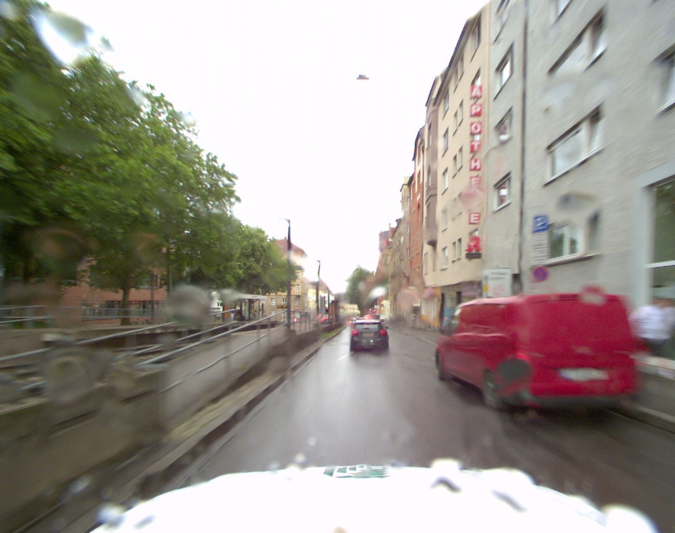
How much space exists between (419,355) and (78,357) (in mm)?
13396

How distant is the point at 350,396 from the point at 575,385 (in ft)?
12.2

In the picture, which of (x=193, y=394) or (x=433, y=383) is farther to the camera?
(x=433, y=383)

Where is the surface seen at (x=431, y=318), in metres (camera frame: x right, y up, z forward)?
(8.26, -4.50, 34.37)

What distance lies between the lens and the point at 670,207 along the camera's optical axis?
9202 millimetres

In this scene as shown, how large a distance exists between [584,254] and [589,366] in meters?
7.55

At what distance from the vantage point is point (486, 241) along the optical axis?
19.5m

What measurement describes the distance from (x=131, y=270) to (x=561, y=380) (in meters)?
34.6

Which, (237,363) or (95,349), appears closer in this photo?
(237,363)

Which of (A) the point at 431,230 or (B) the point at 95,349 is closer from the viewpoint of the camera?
(B) the point at 95,349

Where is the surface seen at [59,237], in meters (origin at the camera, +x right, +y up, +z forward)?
(-14.32, 1.39, 21.55)

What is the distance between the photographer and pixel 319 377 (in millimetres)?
9574

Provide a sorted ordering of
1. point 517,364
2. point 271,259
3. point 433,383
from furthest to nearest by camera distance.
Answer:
point 271,259
point 433,383
point 517,364

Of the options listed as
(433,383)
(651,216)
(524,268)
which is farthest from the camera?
(524,268)

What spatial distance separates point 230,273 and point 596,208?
41.8 metres

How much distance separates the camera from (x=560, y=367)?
17.0 ft

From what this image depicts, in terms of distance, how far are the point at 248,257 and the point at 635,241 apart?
58.6m

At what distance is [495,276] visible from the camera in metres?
13.2

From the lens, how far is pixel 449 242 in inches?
1083

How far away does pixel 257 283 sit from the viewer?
64410 millimetres

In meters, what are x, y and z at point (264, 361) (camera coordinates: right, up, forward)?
(-1.79, -2.34, 9.75)

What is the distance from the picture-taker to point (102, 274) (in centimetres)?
3525

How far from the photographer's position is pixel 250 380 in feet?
26.8
